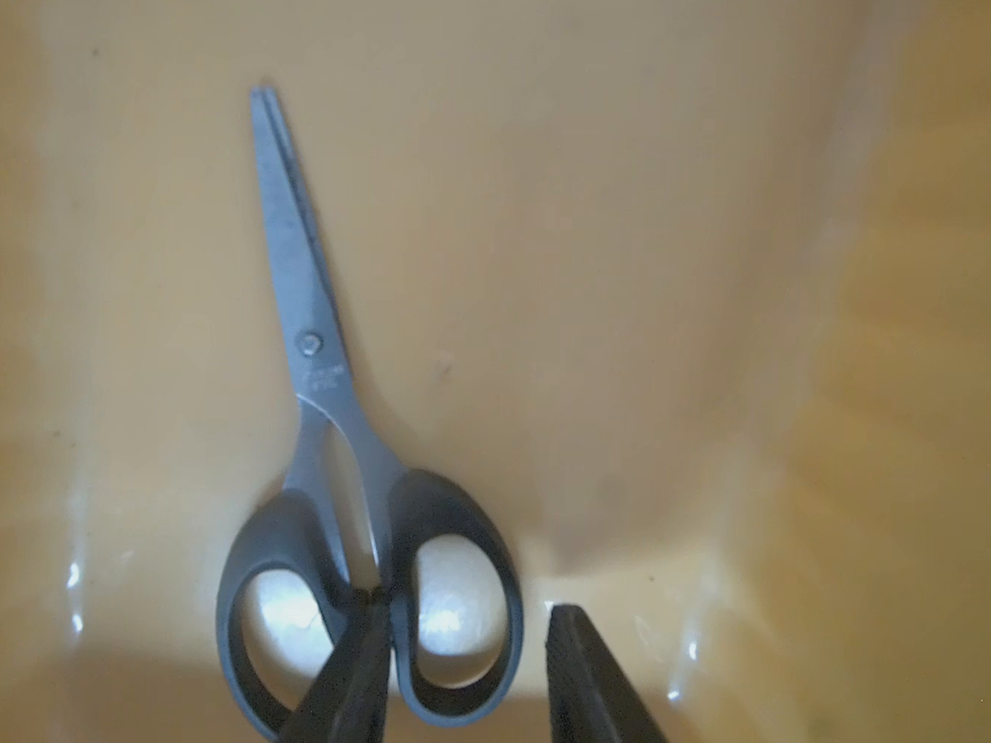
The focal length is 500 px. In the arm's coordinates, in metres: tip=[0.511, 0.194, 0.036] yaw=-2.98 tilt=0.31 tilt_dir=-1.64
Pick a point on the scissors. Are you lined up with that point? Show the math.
Scissors: at (417, 504)
Going straight down, the gripper lands at: (466, 582)
Gap right in the image ~ -0.010 m
Gap up in the image ~ 0.018 m
Image right, in the arm's axes = (cos(yaw), sin(yaw)) = (cos(-2.98), sin(-2.98)) = (-0.987, -0.161)
Image up, in the arm's axes = (-sin(yaw), cos(yaw)) = (0.161, -0.987)
Move = gap right * image right + gap up * image up = -0.010 * (-0.987, -0.161) + 0.018 * (0.161, -0.987) = (0.013, -0.016) m
Target = tip + move = (0.511, 0.194) + (0.013, -0.016) = (0.524, 0.178) m
Length of the move = sqrt(0.013**2 + (-0.016)**2) = 0.021 m
Lined up (within 0.02 m)? 0.021 >= 0.02, so no
